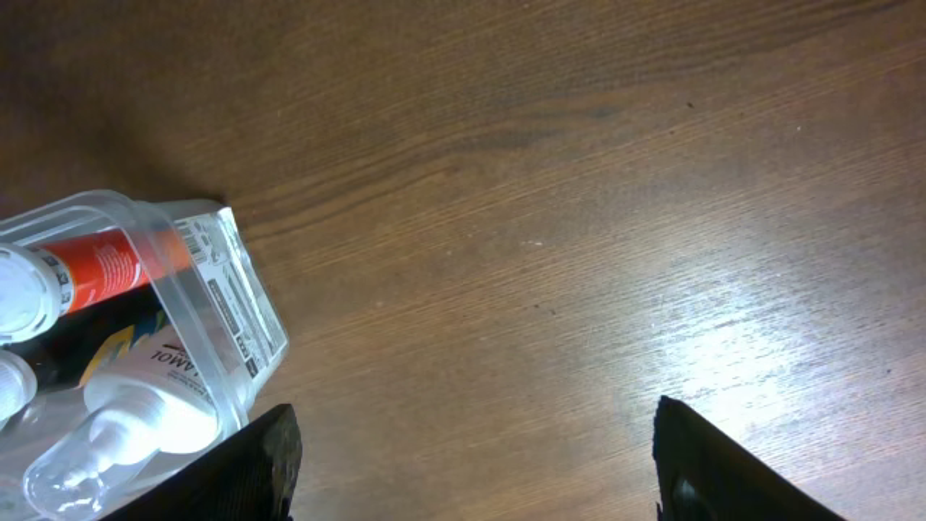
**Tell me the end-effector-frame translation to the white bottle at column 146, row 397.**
It's 14.0 cm to the left, 7.2 cm down and 9.1 cm forward.

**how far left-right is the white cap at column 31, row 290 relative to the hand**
14.4 cm to the left, roughly.

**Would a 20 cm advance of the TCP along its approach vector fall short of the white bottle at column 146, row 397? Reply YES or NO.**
NO

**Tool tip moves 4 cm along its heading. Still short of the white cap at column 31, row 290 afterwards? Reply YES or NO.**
YES

